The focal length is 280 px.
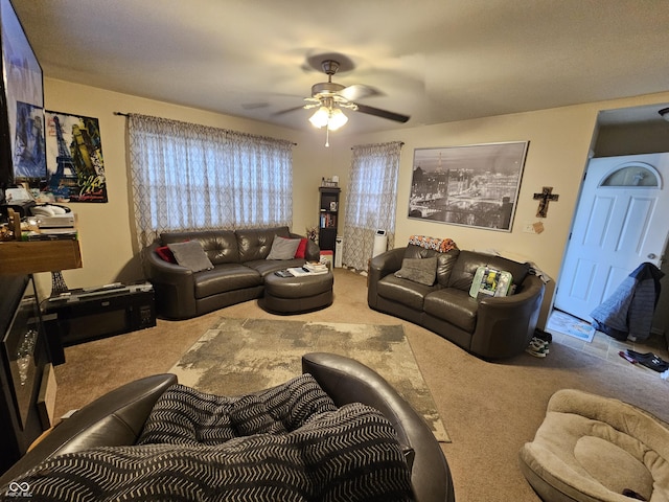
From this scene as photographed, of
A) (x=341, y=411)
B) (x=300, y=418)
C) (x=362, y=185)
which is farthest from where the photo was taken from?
(x=362, y=185)

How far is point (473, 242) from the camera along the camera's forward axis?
364cm

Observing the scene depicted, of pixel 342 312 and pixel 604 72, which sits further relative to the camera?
pixel 342 312

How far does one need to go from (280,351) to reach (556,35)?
2939mm

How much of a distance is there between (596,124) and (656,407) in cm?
252

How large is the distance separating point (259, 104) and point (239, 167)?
111 centimetres

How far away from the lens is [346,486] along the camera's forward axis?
64 centimetres

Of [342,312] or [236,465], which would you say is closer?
[236,465]

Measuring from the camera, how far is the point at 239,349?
8.28 feet

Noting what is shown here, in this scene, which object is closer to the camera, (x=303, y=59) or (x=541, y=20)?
(x=541, y=20)

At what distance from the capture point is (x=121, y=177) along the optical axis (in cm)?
332

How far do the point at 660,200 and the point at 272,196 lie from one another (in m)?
4.74

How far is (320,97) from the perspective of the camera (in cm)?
215

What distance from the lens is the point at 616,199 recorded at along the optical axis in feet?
10.8

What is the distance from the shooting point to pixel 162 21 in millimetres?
1673

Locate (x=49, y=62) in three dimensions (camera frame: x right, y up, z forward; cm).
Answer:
(-242, 160, 236)

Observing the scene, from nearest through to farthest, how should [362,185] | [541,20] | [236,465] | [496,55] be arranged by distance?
[236,465] < [541,20] < [496,55] < [362,185]

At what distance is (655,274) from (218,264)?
498cm

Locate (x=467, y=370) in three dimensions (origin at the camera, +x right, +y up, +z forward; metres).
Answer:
(1.16, -1.04, 2.42)

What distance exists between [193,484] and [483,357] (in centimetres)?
266

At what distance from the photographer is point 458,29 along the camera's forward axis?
1.62m

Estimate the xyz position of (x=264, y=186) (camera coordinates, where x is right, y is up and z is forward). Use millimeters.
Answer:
(-1105, 1022, 4414)

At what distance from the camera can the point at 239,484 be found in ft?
1.90
